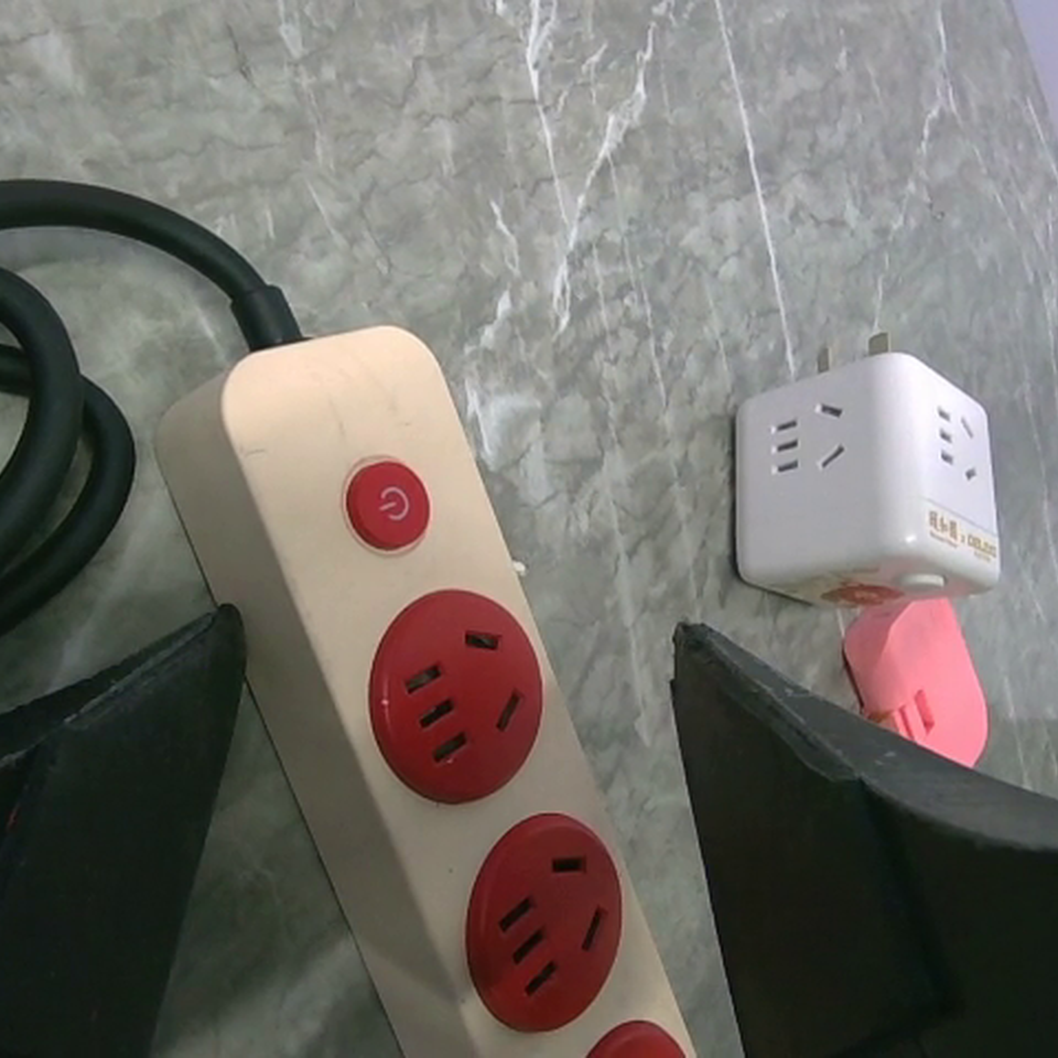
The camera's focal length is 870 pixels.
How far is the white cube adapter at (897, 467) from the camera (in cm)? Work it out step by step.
True span ≈ 7.2 cm
Edge pixels: (737, 482), (991, 459)
Apparent span = √((991 − 737)² + (482 − 459)²) = 255 px
Distance from the camera = focal length × true span ÷ apparent span = 870 × 7.2 ÷ 255 = 24.6 cm
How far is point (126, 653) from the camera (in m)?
0.15
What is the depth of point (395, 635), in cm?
14.0
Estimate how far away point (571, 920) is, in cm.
15.3
